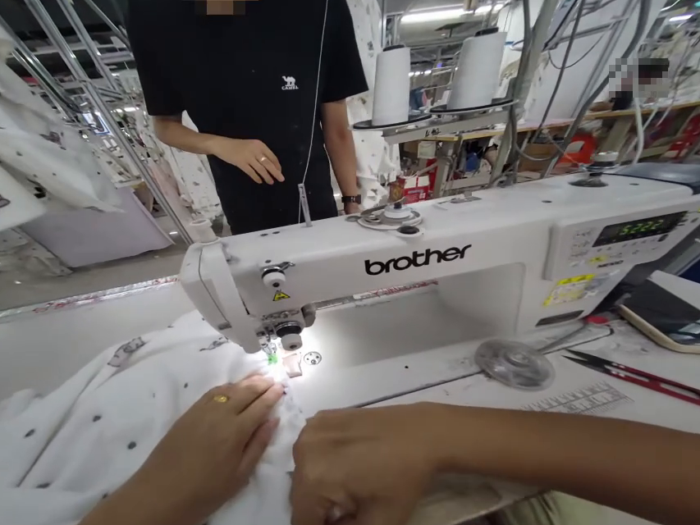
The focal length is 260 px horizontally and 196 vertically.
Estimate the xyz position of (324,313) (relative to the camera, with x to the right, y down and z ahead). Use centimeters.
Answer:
(-4.2, 10.7, 40.1)

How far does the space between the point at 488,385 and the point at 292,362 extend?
0.720ft

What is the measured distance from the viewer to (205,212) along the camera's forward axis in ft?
6.813

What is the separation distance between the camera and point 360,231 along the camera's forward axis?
0.214 meters

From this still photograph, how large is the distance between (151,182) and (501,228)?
251.6 cm

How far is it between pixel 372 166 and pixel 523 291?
2.453ft

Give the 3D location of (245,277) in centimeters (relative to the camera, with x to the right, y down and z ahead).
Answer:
(-7.7, 1.5, 17.7)

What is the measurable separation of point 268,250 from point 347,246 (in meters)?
0.061

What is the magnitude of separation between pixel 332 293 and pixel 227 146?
0.513 m

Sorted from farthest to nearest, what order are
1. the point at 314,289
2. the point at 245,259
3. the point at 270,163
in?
the point at 270,163 > the point at 314,289 > the point at 245,259

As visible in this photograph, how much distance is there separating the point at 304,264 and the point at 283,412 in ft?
0.700

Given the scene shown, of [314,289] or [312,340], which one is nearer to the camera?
[314,289]

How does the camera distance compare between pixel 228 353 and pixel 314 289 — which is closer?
pixel 314 289

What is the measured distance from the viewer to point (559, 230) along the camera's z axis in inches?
9.48

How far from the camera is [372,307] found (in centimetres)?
41.3

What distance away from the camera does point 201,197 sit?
1.895 m

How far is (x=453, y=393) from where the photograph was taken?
11.30 inches

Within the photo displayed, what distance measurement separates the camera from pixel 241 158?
49.4cm

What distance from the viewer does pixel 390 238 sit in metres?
0.206

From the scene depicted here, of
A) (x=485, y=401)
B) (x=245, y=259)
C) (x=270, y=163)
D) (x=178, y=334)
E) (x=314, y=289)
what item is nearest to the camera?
(x=245, y=259)

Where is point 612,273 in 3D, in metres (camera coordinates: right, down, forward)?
(0.277, 0.016, 0.323)

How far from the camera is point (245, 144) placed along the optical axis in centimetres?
49.3
